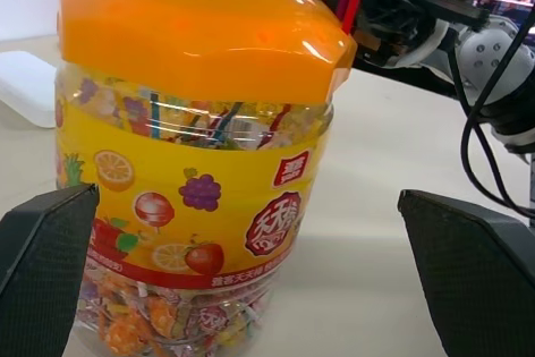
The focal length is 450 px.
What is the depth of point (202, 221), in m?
0.192
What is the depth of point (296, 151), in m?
0.188
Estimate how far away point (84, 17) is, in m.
0.169
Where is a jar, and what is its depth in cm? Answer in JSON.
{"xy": [196, 173], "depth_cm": 17.8}
